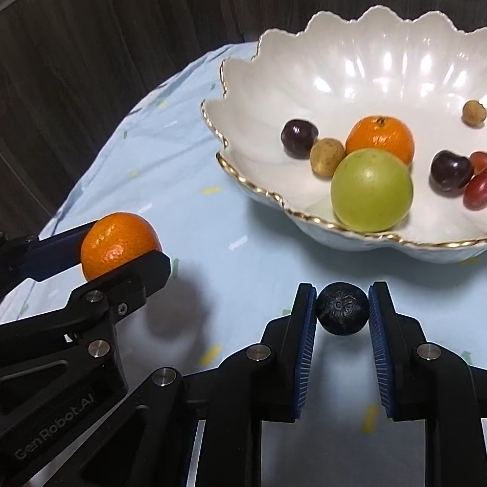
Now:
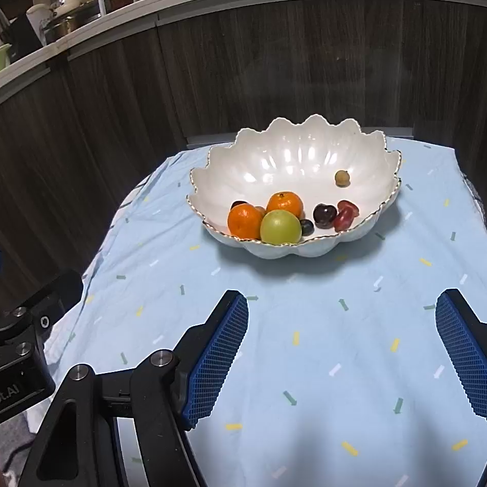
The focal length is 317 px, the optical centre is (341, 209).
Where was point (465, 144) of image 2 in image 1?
out of view
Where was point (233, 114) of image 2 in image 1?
[308, 9]
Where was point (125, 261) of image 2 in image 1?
[106, 199]
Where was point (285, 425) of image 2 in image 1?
out of view
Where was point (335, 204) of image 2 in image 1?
[469, 156]
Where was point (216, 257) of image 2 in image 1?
[245, 216]
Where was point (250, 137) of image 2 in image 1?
[331, 25]
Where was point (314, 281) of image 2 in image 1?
[421, 300]
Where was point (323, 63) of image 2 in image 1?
out of view
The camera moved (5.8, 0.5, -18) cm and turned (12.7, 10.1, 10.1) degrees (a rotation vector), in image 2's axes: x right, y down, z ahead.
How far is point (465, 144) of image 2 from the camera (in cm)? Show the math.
Same point in image 1: out of view, so can't triangulate
Estimated depth ≈ 74.3 cm
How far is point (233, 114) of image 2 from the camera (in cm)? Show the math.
Same point in image 1: (308, 9)
Lens distortion: too large to triangulate
Estimated depth ≈ 70.9 cm
